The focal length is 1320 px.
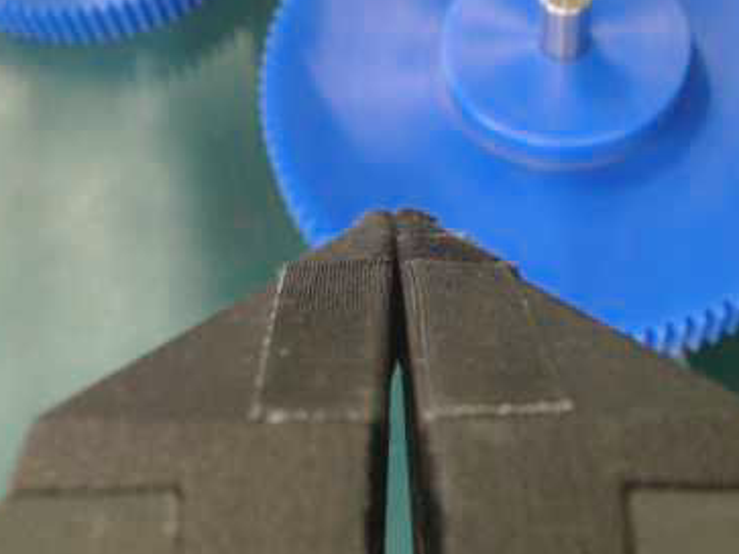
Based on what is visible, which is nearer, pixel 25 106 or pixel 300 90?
pixel 300 90

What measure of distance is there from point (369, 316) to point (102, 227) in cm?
25.9

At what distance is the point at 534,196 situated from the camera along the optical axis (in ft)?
0.989

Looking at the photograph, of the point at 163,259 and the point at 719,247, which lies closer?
the point at 719,247

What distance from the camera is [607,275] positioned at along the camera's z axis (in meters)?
0.292

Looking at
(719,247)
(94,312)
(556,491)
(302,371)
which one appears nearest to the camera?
(556,491)

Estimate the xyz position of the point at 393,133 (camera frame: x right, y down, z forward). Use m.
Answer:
(0.006, -0.034, 0.312)

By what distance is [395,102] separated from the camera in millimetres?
315

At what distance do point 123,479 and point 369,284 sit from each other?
0.145 ft

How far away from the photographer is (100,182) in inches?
14.72

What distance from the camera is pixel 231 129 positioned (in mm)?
378

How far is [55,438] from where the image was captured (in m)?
0.093

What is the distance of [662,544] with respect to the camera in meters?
0.079

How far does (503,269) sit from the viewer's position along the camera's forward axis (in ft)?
0.417

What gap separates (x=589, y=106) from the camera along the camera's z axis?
29.8 centimetres

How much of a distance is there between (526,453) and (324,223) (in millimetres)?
215

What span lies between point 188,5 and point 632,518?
1.102ft

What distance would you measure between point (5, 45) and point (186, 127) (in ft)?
0.218

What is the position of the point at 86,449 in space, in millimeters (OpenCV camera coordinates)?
(-19, 12, 92)

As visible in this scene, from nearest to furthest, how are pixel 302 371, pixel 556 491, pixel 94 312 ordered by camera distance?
pixel 556 491 → pixel 302 371 → pixel 94 312

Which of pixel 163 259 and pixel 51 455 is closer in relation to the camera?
pixel 51 455

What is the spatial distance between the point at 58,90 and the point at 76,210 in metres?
0.042

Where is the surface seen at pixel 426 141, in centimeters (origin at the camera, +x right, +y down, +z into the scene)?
(1.3, -3.2, 31.0)
